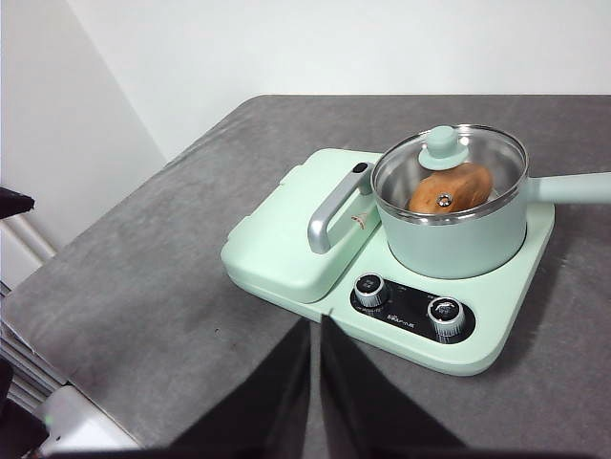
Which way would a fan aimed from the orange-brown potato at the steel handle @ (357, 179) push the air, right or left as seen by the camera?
left
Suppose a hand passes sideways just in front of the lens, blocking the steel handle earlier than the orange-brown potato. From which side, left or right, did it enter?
left
